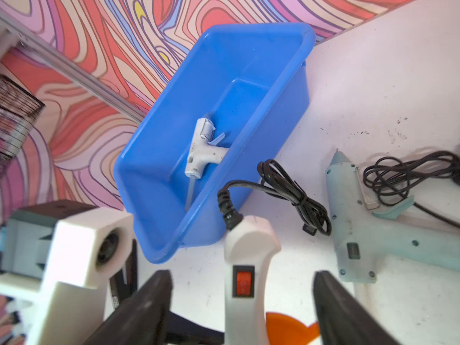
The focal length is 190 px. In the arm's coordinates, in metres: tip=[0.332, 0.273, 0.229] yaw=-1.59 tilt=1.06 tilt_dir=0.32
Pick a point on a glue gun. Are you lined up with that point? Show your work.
Glue gun: pixel (369, 236)
Where the gripper would land if lowered vertically: (254, 282)
Gap right in the picture ≈ 0.060 m
Gap up in the picture ≈ 0.048 m
Picture right, in the arm's axes = (cos(yaw), sin(yaw)) = (cos(-1.59), sin(-1.59)) = (-0.019, -1.000)
Picture up, in the arm's axes = (-sin(yaw), cos(yaw)) = (1.000, -0.019)
Move = gap right × picture right + gap up × picture up = 0.060 × (-0.019, -1.000) + 0.048 × (1.000, -0.019) = (0.047, -0.061) m
New position = tip + move = (0.332, 0.273) + (0.047, -0.061) = (0.379, 0.212) m
Length of the move = √(0.047² + (-0.061)²) = 0.077 m
Lined up (within 0.02 m)? 0.077 ≥ 0.02, so no
